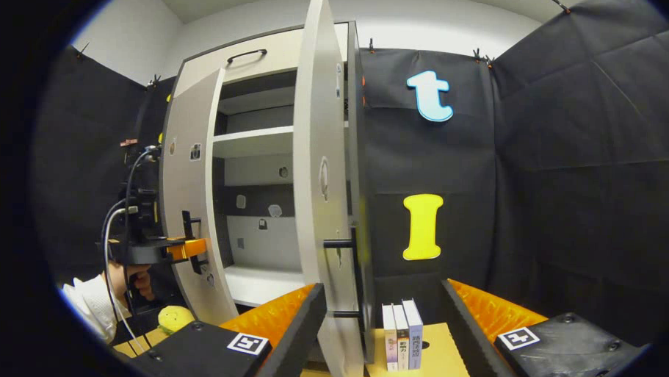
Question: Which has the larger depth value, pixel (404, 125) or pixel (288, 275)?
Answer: pixel (404, 125)

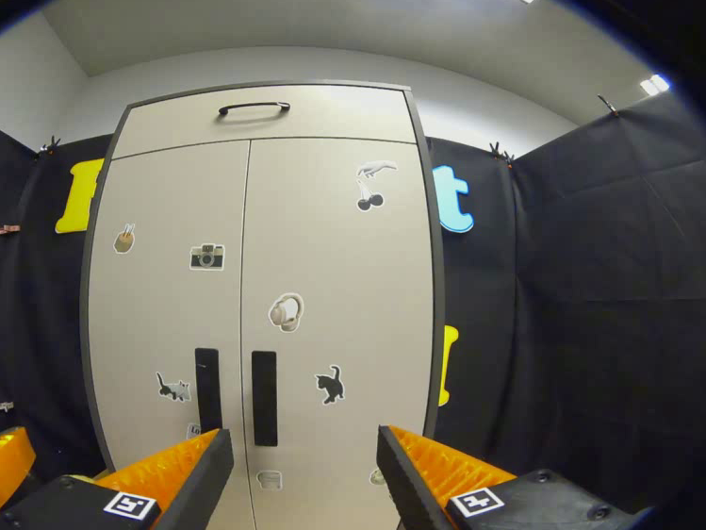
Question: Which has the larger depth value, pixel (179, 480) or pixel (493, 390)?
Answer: pixel (493, 390)

